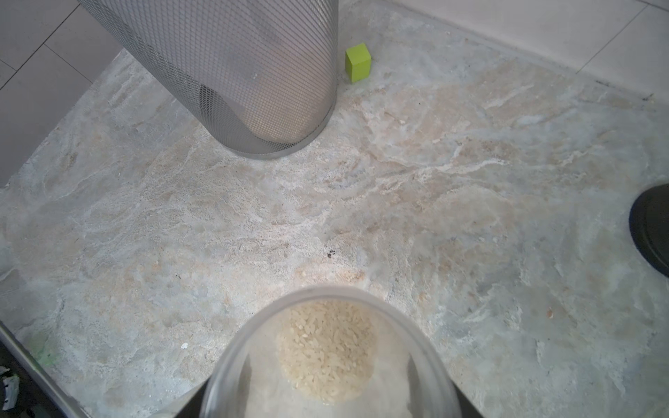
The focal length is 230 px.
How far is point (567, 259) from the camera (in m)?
0.28
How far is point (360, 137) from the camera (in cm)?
35.0
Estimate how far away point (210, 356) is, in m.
0.30
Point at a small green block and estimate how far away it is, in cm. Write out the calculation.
Location: (359, 58)
Endpoints: (345, 67), (371, 57)
Apparent span = sqrt((371 - 345)^2 + (67 - 57)^2) = 28 px
True span ≈ 4.0 cm
Depth = focal length * true span / apparent span = 230 * 4.0 / 28 = 32.9 cm
